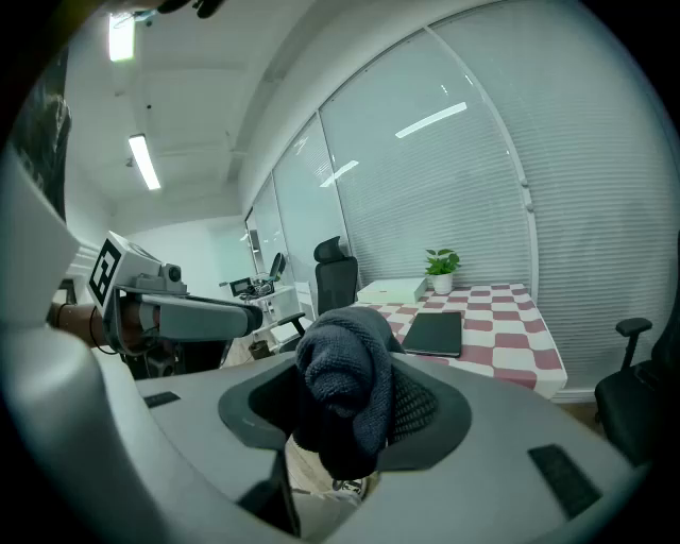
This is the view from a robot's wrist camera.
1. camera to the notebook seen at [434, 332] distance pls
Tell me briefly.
The camera is 0.40 meters from the notebook seen at [434, 332].
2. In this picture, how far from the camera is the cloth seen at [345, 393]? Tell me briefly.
The camera is 0.07 meters from the cloth seen at [345, 393].
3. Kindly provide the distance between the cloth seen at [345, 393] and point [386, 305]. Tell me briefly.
Roughly 0.71 meters in a straight line.
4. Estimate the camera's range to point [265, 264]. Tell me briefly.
2.82 meters.
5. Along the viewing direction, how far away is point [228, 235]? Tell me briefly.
About 3.18 meters from the camera.
